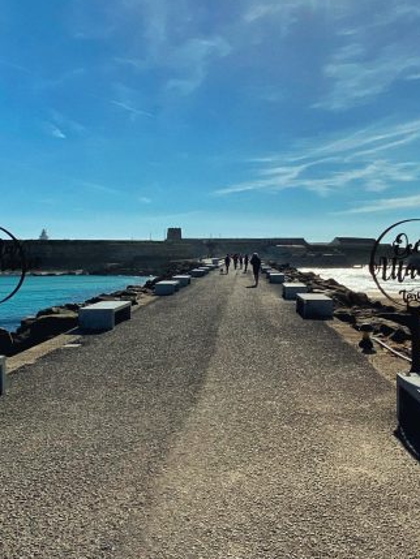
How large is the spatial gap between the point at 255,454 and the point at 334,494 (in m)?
1.16

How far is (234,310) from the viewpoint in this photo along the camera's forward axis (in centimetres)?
1822

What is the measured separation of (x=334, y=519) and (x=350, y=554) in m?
0.53

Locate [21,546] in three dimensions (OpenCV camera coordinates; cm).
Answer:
(-141, 203, 417)

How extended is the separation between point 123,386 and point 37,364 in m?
2.66

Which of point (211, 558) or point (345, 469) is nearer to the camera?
point (211, 558)

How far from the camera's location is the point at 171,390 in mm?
8518

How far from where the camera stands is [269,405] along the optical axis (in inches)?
300

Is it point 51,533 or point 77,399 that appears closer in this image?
point 51,533

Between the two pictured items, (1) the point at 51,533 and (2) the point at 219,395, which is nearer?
(1) the point at 51,533

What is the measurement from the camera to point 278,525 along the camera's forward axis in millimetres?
4402

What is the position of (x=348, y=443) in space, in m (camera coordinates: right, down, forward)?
(1.60, 1.90, 6.15)

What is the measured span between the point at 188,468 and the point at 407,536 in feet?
7.38

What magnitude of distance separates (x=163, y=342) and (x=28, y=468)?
707 centimetres

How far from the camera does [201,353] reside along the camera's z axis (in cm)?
1126

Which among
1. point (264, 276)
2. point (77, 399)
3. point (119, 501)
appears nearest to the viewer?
point (119, 501)

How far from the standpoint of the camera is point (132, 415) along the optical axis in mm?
7313

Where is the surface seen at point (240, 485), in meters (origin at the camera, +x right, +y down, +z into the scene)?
(0.30, 1.98, 5.17)

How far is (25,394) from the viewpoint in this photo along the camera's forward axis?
8.40 metres

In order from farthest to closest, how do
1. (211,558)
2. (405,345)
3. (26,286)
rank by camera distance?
1. (26,286)
2. (405,345)
3. (211,558)

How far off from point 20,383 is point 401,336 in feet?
28.9

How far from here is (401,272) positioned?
8.21 m

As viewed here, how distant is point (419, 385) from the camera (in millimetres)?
6533
